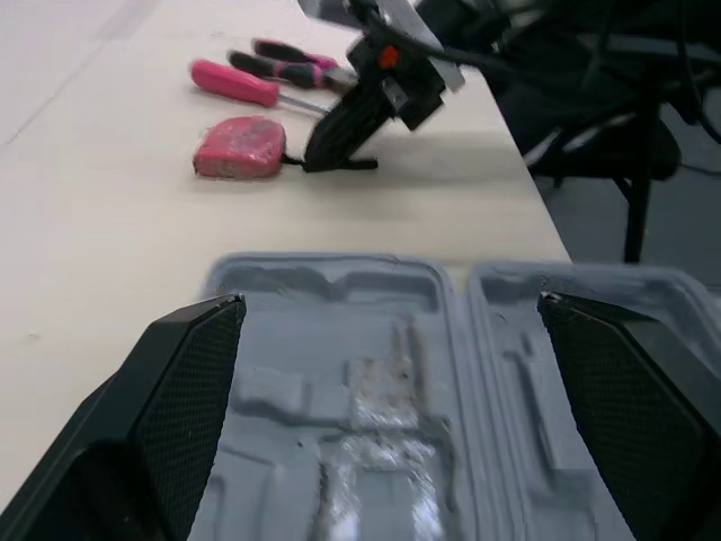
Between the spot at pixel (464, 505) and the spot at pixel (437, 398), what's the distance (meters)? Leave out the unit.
0.044

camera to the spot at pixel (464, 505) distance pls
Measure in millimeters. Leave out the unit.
164

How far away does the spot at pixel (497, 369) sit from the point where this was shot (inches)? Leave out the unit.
7.8

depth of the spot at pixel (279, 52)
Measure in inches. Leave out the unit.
16.7

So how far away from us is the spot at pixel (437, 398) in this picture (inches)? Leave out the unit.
7.6

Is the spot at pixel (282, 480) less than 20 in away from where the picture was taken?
Yes

